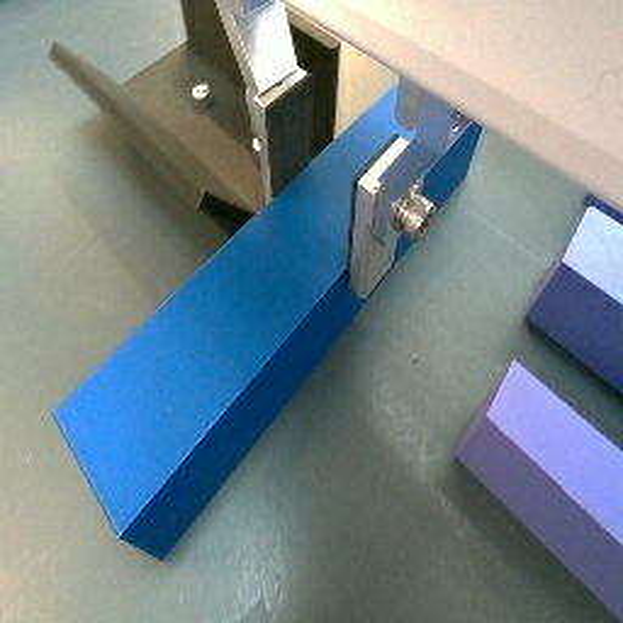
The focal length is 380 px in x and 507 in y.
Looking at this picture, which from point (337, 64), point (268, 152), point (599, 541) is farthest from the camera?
point (337, 64)

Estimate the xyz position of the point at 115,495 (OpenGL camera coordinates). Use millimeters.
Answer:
(-54, -39, -107)

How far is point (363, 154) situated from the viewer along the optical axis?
0.550ft

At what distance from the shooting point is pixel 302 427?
0.147 m

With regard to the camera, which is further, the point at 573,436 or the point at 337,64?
the point at 337,64

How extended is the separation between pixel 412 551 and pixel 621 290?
0.105 meters

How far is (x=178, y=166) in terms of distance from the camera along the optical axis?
15.2 centimetres

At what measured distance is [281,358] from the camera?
132 millimetres

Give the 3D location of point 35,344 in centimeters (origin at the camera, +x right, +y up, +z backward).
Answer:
(-11.5, -1.1, -16.0)

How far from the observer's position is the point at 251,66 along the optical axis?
0.425 feet

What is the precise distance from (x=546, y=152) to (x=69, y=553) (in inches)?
6.23

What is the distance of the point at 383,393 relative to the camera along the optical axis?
15.3 cm

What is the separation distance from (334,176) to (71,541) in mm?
142

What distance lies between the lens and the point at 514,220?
19.3 centimetres

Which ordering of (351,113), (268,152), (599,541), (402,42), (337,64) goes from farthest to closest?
1. (351,113)
2. (337,64)
3. (268,152)
4. (599,541)
5. (402,42)

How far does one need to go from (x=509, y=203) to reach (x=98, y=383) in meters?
0.199

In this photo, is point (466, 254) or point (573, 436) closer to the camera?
point (573, 436)

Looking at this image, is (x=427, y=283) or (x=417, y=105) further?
(x=427, y=283)

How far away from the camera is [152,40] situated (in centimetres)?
25.8

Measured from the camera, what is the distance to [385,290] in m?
0.174

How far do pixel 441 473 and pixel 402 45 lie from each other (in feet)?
0.369

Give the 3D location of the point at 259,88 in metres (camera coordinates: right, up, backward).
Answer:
(-0.016, 0.059, -0.134)

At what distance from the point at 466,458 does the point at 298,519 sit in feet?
0.208
